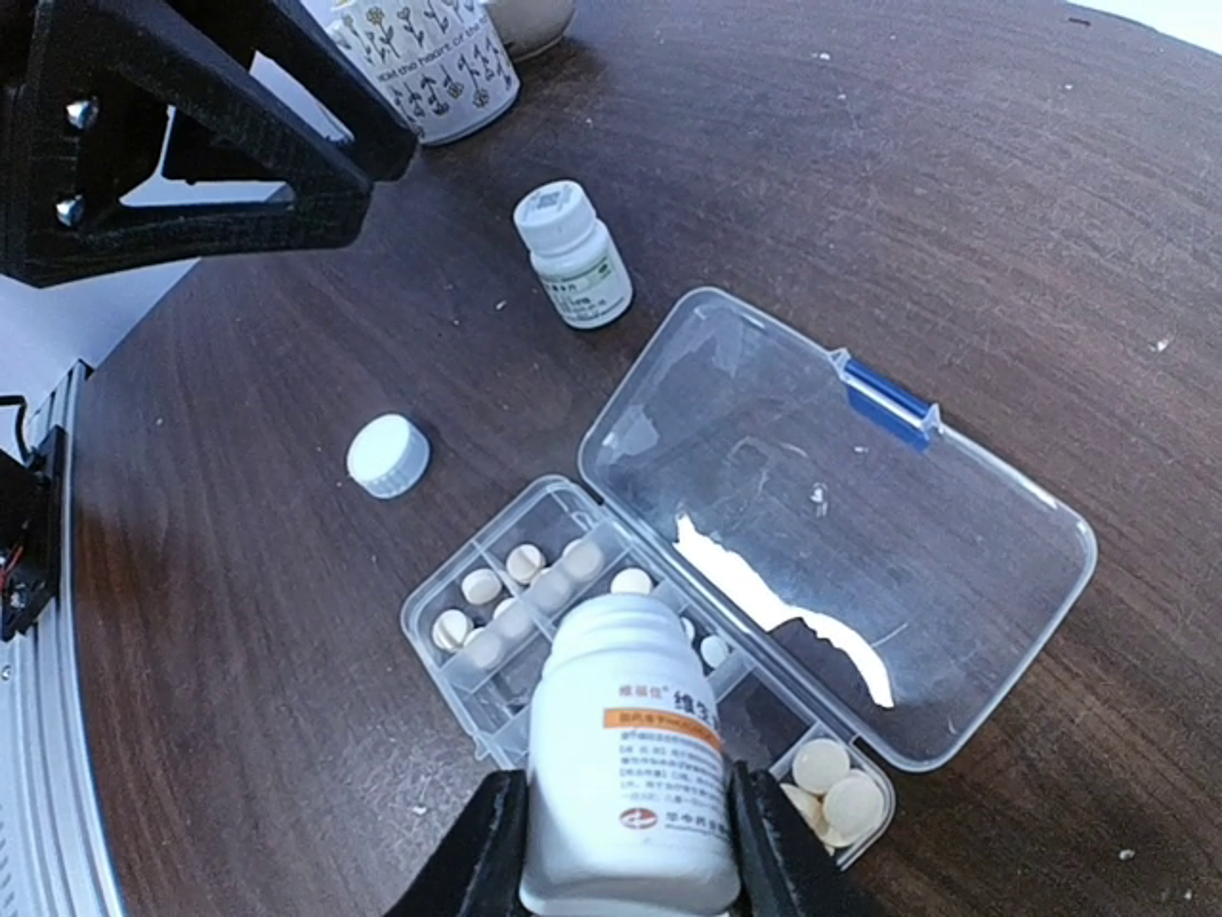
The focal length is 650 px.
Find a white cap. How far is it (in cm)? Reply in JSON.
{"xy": [388, 453], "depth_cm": 22.1}
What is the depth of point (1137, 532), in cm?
13.4
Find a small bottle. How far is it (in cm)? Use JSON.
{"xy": [575, 256], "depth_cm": 21.2}
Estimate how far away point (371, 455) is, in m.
0.224
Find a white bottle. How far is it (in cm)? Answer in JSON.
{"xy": [631, 820], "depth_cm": 7.6}
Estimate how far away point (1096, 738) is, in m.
0.113
